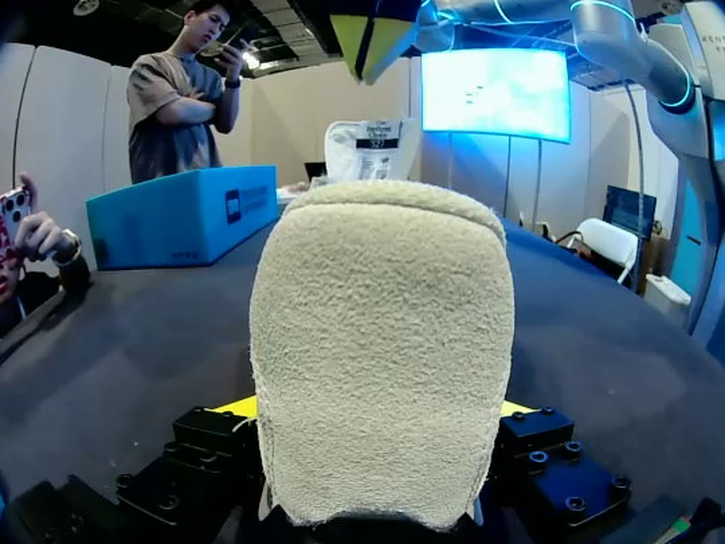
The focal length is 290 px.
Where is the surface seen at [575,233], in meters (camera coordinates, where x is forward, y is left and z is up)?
(1.073, -1.012, 0.201)

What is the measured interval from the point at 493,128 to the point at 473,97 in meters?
0.265

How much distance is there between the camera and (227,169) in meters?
0.412

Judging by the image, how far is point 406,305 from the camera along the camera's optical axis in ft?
0.169

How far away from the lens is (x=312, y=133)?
227.4 cm

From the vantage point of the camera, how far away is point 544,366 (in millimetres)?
172

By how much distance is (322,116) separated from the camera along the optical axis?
2.202 meters

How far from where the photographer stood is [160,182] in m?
0.324

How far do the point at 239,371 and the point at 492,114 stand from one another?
1.986 m

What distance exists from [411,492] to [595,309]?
32.8 centimetres

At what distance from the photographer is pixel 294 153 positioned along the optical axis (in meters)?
2.369

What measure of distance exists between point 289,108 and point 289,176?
0.661 meters

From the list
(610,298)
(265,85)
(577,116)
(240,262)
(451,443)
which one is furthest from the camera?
(265,85)

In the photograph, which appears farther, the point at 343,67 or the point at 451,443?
the point at 343,67

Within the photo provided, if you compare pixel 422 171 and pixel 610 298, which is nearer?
pixel 610 298

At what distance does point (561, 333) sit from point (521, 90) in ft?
6.073

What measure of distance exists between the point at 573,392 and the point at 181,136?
3.469ft

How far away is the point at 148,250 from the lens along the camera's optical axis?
36.5cm

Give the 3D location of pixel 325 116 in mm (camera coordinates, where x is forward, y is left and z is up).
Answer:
(2198, 331, 1357)

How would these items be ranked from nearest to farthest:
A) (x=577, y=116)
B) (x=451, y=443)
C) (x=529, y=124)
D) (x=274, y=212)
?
1. (x=451, y=443)
2. (x=274, y=212)
3. (x=529, y=124)
4. (x=577, y=116)

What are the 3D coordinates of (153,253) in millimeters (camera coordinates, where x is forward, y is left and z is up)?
(367, 336, 35)

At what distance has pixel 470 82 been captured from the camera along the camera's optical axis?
1528 mm

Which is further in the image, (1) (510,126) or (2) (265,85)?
(2) (265,85)
